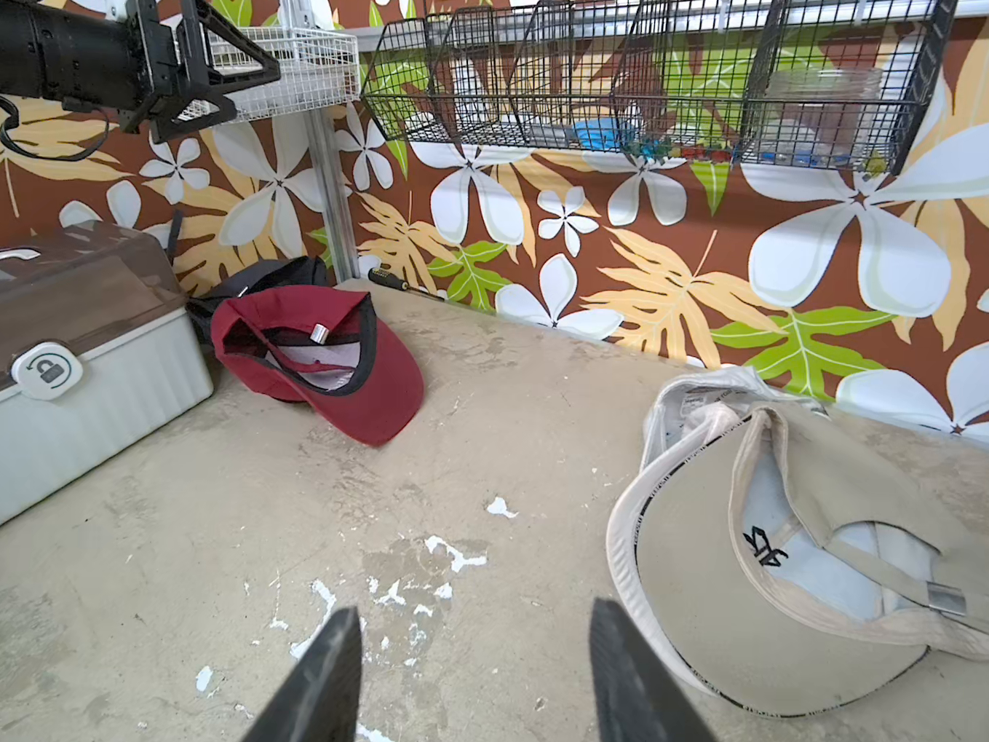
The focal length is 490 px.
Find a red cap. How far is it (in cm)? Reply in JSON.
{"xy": [303, 341], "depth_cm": 65.2}
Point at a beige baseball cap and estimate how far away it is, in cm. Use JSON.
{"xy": [812, 571], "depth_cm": 38.2}
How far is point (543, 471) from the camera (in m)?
0.53
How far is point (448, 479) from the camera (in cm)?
52.8
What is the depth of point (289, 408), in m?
0.65
